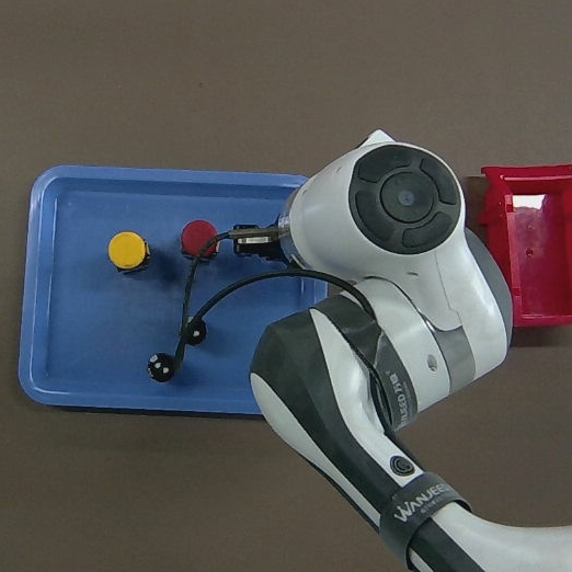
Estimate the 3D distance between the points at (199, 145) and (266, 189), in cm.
9.7
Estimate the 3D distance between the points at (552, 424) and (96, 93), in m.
0.64
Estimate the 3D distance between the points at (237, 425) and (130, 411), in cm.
11.9
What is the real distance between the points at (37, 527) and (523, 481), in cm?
53.4
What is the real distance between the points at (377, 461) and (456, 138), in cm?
54.5
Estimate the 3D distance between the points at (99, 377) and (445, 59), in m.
0.55
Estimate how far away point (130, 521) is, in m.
0.82
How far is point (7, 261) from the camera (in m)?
0.86
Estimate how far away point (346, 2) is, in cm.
89.1
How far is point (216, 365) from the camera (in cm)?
83.6
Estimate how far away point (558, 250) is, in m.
0.85
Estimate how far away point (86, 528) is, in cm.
81.9
